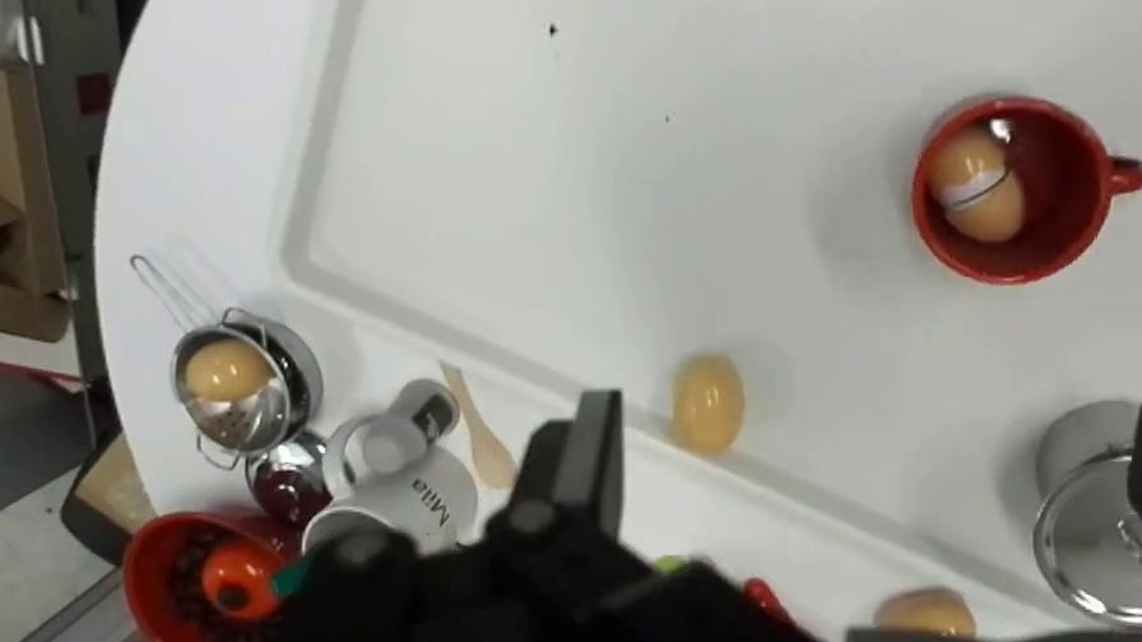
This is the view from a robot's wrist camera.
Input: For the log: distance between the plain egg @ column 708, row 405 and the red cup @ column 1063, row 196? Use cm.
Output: 23.2 centimetres
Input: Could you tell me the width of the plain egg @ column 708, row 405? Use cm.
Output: 4.6 centimetres
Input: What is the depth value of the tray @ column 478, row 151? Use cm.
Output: 59.2 centimetres
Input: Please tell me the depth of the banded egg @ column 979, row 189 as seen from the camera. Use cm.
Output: 48.6 centimetres
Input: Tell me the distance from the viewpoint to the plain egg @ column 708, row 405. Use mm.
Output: 570 millimetres
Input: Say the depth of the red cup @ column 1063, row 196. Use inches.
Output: 18.9 inches
